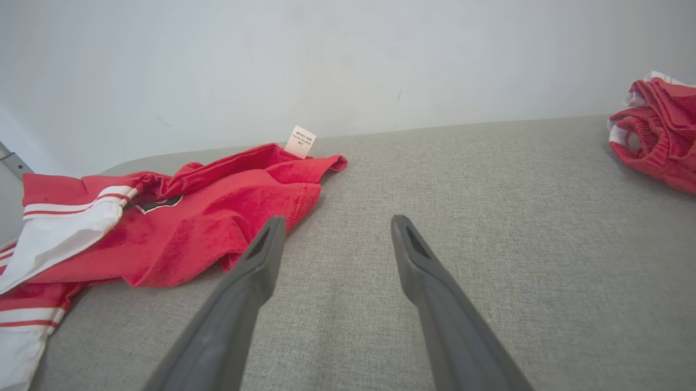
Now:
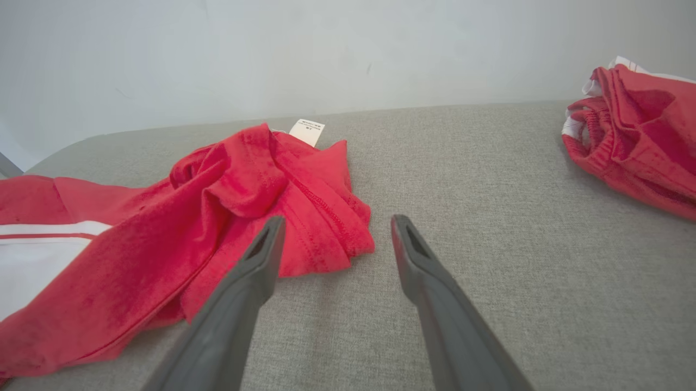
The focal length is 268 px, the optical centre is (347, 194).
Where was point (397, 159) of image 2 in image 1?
[452, 168]
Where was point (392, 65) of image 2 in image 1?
[423, 91]
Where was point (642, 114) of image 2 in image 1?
[692, 117]
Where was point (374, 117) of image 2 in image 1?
[419, 133]
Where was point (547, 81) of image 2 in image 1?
[574, 101]
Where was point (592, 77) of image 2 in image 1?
[632, 89]
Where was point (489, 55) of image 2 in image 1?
[516, 79]
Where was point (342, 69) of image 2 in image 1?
[375, 95]
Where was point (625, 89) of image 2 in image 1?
[670, 96]
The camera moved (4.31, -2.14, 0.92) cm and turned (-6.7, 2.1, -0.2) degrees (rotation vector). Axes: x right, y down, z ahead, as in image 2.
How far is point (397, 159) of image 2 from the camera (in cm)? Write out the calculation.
In image 1: (452, 168)
Lens distortion: small
Without the rotation = (452, 168) rotated by (6.7, -2.1, 0.2) degrees = (443, 137)
Shift in x = 443 - 397 = 46 px
Pixels from centre = 443 - 347 = 96 px
Depth = (focal length * move right - pixels from centre * move ahead) / shift = (268 * 4.31 - 96 * 0.92) / 46 = (1155.08 - 88.32) / 46 = 1066.76 / 46 = 23.2 cm
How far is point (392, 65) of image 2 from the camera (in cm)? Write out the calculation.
In image 1: (423, 91)
Lens distortion: small
Without the rotation = (423, 91) rotated by (6.7, -2.1, 0.2) degrees = (417, 55)
Shift in x = 417 - 392 = 25 px
Pixels from centre = 417 - 347 = 70 px
Depth = (focal length * move right - pixels from centre * move ahead) / shift = (268 * 4.31 - 70 * 0.92) / 25 = (1155.08 - 64.4) / 25 = 1090.68 / 25 = 43.6 cm
